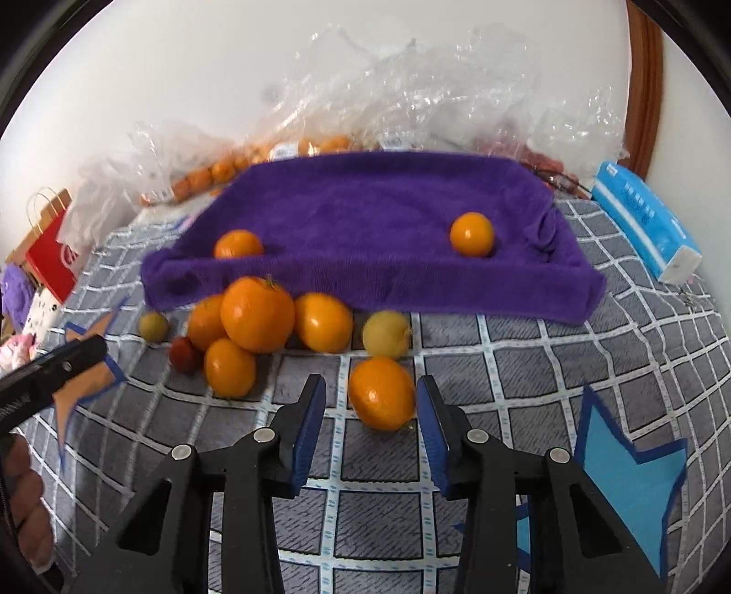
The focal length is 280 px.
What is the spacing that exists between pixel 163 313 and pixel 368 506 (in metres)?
0.215

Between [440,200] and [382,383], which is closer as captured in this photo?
[382,383]

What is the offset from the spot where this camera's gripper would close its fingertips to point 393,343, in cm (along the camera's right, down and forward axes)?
(1.1, -2.0, 1.7)

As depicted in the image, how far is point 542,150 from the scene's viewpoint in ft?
1.021

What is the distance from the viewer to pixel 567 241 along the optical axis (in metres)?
0.170

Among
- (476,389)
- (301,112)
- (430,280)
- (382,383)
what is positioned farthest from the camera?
(301,112)

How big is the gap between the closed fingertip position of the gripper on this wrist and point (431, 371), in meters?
0.039

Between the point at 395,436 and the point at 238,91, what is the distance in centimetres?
54.6

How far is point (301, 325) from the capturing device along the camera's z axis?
151mm

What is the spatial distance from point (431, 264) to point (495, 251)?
8.2 centimetres

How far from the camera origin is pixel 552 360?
0.464 feet

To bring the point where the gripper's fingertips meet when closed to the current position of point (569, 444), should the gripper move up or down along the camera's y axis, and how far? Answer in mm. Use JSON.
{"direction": "down", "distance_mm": 34}

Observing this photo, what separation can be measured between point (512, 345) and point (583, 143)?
39.1 centimetres

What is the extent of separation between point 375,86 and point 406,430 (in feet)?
1.341

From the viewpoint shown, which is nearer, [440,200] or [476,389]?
[476,389]

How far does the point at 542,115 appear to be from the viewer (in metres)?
0.314

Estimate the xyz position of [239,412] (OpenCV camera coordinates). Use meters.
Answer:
(-0.073, 0.057, 0.138)

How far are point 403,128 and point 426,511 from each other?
0.372 m

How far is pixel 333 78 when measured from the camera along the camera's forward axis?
0.965ft

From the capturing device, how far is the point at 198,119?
14.48 inches

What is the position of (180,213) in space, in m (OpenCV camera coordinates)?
(-0.273, -0.140, 0.321)

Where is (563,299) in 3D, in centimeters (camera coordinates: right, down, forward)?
(12.3, -0.8, 15.0)

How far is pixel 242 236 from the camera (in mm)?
196

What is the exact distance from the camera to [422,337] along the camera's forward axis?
0.166 meters

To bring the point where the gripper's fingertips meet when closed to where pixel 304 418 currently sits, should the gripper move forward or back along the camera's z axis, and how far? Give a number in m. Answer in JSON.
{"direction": "back", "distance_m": 0.046}

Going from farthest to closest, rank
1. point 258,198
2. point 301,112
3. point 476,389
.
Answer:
point 301,112
point 258,198
point 476,389
